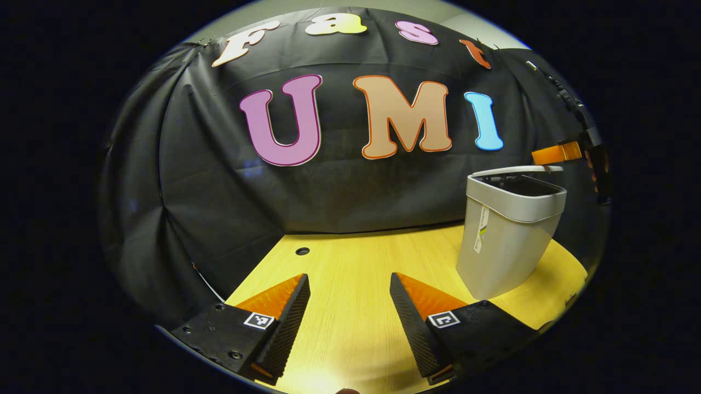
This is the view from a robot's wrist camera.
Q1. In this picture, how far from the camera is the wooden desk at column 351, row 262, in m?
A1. 0.473 meters.

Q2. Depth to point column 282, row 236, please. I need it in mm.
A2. 663 millimeters.

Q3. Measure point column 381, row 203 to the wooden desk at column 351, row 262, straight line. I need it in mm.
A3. 233 millimeters.

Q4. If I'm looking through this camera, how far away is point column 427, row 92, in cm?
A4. 43.3 centimeters.

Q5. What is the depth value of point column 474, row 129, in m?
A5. 0.448 meters.

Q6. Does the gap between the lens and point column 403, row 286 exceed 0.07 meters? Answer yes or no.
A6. Yes.

